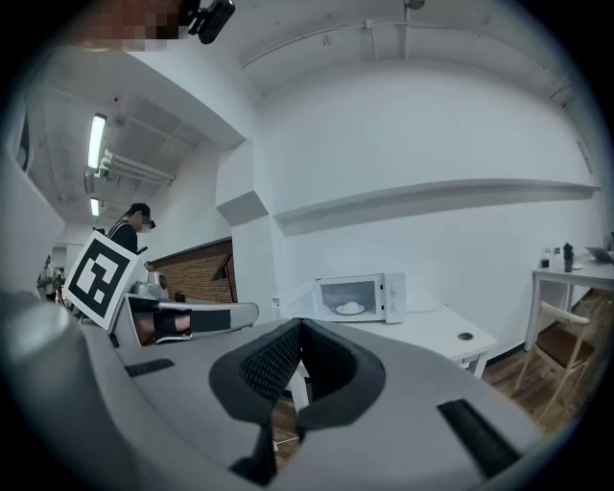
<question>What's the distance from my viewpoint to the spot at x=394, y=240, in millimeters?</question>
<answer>852 millimeters</answer>
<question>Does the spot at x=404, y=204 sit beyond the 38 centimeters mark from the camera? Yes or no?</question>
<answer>Yes</answer>
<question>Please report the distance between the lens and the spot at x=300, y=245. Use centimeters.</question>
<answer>109.2 centimeters</answer>
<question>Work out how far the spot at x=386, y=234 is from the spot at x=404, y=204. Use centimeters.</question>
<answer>23.9 centimeters</answer>
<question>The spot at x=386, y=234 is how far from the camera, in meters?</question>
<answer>0.875 meters</answer>
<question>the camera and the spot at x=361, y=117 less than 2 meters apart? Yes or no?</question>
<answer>Yes</answer>
